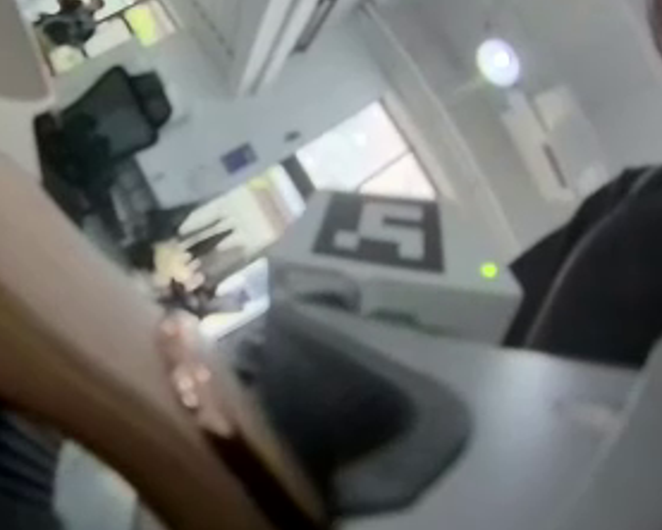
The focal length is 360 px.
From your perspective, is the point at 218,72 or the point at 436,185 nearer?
the point at 218,72

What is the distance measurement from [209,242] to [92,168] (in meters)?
2.815

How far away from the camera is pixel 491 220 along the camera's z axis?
222.91 inches

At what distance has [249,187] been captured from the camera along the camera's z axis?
15.136ft

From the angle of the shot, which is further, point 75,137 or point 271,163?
point 271,163

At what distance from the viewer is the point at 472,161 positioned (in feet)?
17.268

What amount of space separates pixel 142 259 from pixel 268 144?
2.211 meters

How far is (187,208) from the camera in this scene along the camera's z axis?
4.090 m

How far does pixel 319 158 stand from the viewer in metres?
5.008

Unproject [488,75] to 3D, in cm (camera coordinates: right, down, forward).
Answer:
(213.7, -215.9, 433.0)

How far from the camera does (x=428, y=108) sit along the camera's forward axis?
5.132m

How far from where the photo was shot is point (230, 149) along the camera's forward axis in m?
4.353

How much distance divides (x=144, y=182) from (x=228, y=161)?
1.122 m

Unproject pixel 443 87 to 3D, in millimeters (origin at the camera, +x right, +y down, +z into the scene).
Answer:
(1793, -2425, 5129)

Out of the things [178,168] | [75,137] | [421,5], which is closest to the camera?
[75,137]

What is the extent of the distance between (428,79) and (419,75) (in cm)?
27.3

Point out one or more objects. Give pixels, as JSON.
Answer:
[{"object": "handle", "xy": [53, 347]}]

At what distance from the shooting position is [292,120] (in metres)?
4.667
